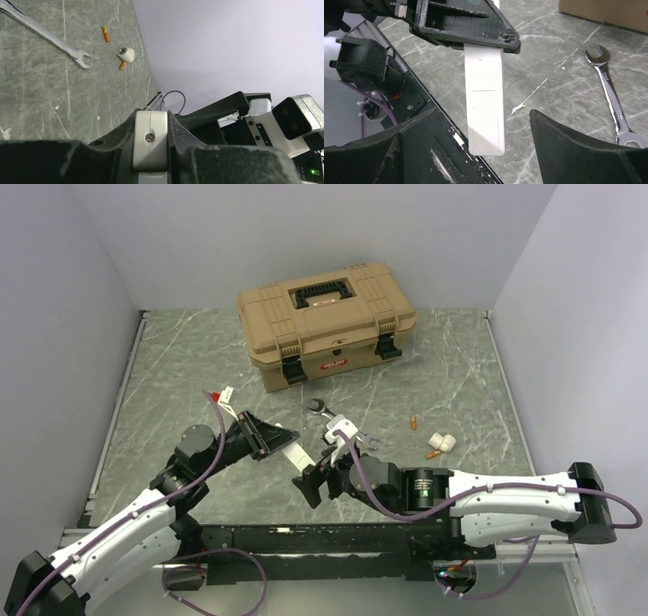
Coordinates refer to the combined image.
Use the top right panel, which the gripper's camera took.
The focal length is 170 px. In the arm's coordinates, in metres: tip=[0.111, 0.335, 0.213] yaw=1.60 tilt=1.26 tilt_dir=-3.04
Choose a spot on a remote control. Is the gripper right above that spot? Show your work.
Remote control: pixel (484, 104)
Going straight down, the gripper lands at: (483, 112)
Offset right in the picture ≈ 0.002 m
Offset up in the picture ≈ 0.008 m
Picture right, in the arm's axes = (cos(yaw), sin(yaw)) = (cos(1.60), sin(1.60)) = (-0.029, 1.000)
Picture up, in the arm's axes = (-sin(yaw), cos(yaw)) = (-1.000, -0.029)
Move = offset right · picture right + offset up · picture up = 0.002 · (-0.029, 1.000) + 0.008 · (-1.000, -0.029) = (-0.008, 0.002) m
Goal = tip + move = (0.111, 0.335) + (-0.008, 0.002) = (0.103, 0.337) m
Length of the move = √((-0.008)² + 0.002²) = 0.008 m
Lined up (within 0.02 m)? 0.008 < 0.02, so yes
